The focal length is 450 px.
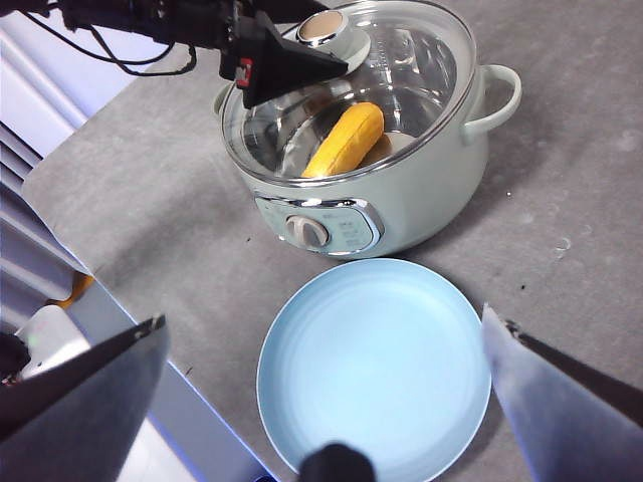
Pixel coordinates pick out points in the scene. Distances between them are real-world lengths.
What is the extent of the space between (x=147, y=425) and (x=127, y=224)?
0.278 meters

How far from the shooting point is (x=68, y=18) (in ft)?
1.084

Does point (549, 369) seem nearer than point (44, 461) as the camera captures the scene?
No

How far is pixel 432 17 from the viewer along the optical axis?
1.391 ft

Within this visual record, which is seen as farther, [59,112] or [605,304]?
[59,112]

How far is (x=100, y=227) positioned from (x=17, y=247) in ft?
3.500

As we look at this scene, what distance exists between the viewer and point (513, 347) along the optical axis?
115 mm

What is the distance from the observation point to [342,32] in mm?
363

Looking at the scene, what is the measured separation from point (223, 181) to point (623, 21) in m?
0.522

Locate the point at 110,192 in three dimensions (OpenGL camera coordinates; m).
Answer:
(-0.321, 0.069, -0.666)

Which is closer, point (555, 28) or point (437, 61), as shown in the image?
point (437, 61)

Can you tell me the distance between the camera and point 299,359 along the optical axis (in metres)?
0.419

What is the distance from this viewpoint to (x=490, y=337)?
12.8 cm

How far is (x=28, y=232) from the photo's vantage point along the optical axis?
146.5cm

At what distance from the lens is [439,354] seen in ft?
1.253

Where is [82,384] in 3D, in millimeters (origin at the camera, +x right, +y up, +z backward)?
(-48, -28, -89)

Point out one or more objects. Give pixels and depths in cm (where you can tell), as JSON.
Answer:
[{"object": "side handle", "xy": [497, 95]}, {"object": "steamer", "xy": [402, 211], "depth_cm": 38.3}, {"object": "yellow corn", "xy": [347, 139], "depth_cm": 44.7}, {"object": "plate", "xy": [377, 363], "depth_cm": 39.5}]

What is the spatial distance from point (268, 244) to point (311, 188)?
17.1 cm
